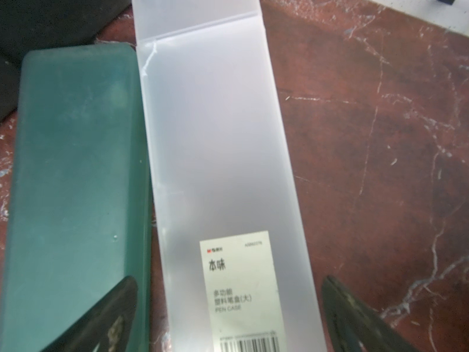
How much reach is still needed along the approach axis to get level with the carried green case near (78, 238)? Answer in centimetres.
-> 1.3 centimetres.
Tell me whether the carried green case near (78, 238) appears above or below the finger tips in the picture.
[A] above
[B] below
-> A
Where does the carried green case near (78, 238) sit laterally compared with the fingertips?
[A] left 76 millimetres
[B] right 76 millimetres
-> A
